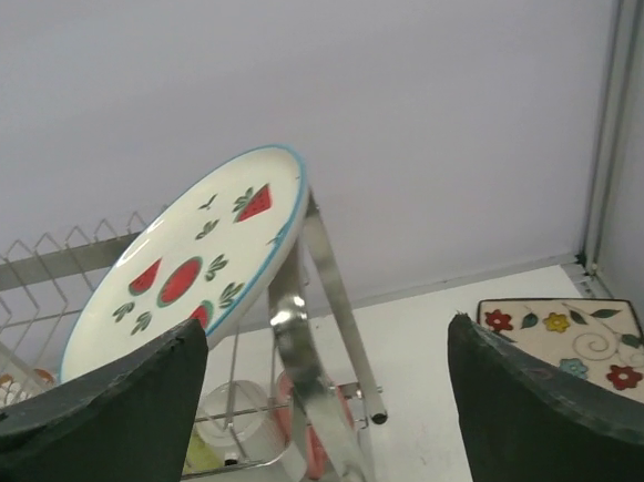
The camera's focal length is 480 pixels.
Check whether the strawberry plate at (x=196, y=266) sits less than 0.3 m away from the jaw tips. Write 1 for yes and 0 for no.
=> 1
